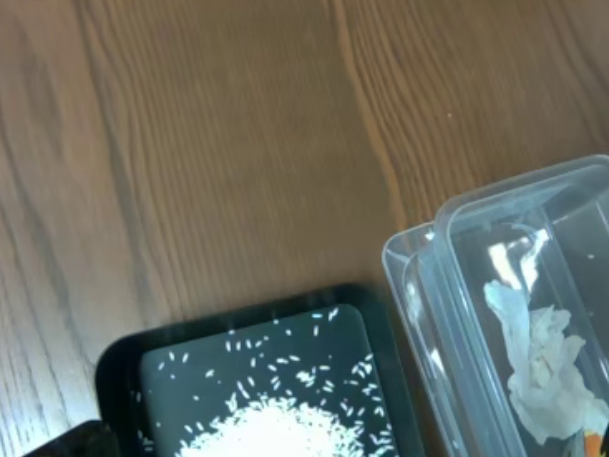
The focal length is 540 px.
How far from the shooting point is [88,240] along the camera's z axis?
15.67 inches

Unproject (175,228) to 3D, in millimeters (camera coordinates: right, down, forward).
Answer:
(-93, 1, 405)

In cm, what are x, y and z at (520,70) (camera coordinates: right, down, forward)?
(19.0, -13.9, 46.3)

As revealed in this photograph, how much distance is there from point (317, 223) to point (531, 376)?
0.192 m

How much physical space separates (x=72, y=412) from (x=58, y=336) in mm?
52

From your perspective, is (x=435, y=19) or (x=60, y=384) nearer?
(x=60, y=384)

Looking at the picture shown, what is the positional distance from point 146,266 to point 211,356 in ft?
0.260

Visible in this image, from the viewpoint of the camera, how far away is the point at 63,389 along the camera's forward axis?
1.219 ft

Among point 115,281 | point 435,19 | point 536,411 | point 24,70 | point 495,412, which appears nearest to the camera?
point 495,412

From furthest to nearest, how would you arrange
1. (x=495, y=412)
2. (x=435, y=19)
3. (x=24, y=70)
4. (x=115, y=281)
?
(x=435, y=19), (x=24, y=70), (x=115, y=281), (x=495, y=412)

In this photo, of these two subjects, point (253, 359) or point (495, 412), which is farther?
point (253, 359)

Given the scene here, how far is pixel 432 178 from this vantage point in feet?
1.412

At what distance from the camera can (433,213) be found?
42.3cm

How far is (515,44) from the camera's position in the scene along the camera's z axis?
0.469 m

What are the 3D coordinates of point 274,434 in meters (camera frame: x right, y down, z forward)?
(-0.020, 0.143, 0.370)

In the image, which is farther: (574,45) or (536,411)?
(574,45)

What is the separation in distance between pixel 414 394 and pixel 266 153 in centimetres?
21.2

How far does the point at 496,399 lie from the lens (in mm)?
323

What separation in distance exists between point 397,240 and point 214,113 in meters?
0.171

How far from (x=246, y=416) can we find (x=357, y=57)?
0.295 m

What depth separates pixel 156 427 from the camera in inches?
14.42

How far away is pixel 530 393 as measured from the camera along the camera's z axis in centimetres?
36.0

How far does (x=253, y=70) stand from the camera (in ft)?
1.447
